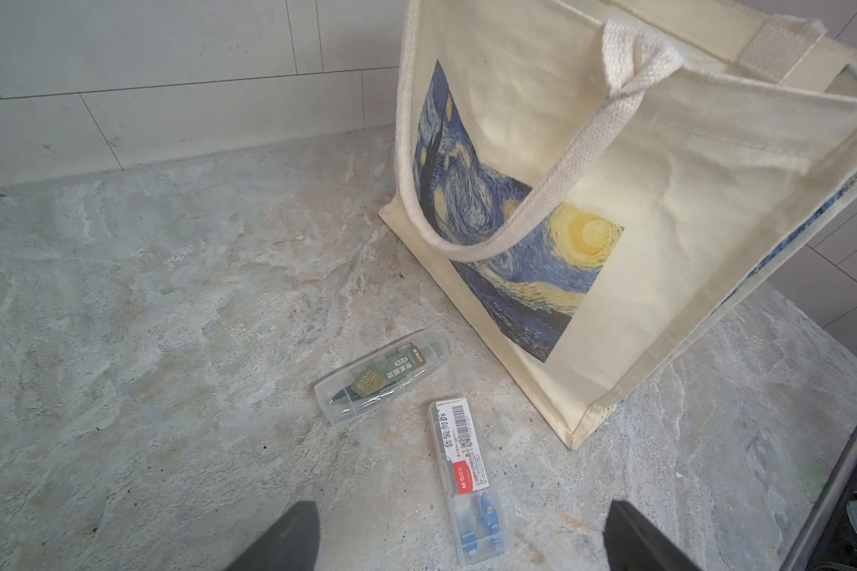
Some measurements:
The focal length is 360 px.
Which vertical edge of the frame is not the closest one to the handle, left or right? Answer: left
From the camera's view, is it false that the handle is to the right of the gripper? Answer: no
